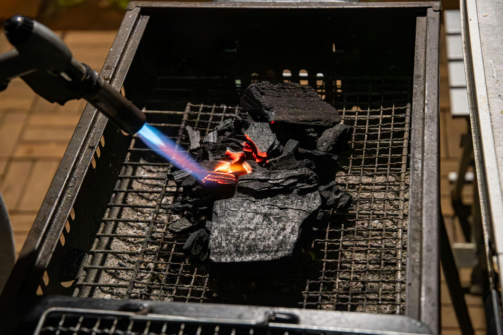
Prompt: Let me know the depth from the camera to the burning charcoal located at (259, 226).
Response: 21 inches

